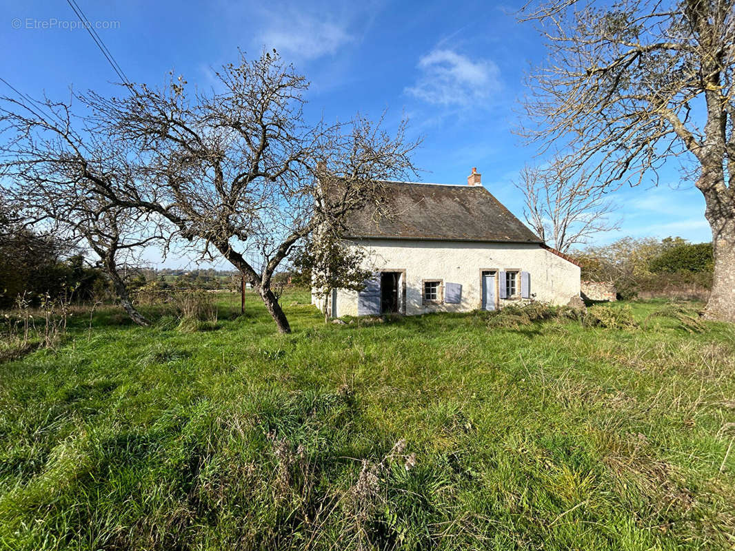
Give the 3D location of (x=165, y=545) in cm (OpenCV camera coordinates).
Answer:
(-125, 167, 185)

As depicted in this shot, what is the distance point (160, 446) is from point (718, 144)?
1349 cm

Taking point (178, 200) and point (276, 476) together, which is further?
point (178, 200)

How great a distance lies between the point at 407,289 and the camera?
12.5 m

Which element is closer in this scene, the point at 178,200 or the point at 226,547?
the point at 226,547

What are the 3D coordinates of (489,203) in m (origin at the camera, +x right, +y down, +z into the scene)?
(6.71, -3.95, 16.36)

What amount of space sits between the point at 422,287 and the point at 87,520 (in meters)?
11.6

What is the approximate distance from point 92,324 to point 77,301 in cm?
408

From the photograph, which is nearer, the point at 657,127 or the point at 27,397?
the point at 27,397

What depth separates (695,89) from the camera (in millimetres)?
6875

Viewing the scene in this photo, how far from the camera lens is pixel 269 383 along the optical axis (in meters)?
4.10

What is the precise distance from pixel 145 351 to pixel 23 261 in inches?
194

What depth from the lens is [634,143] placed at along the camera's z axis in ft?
27.1

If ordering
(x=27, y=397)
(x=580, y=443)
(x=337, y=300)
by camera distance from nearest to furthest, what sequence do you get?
(x=580, y=443)
(x=27, y=397)
(x=337, y=300)

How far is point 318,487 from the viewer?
2316mm

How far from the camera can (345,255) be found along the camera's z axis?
9289 millimetres

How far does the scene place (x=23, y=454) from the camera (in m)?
2.56

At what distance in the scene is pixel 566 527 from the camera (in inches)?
78.7

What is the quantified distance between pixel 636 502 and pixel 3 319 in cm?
1290

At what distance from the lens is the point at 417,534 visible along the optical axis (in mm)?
1906

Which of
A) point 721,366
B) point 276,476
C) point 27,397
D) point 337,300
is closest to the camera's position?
point 276,476

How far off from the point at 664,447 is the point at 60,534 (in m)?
4.81

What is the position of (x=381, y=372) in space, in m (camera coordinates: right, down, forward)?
(0.22, 1.53, 4.67)
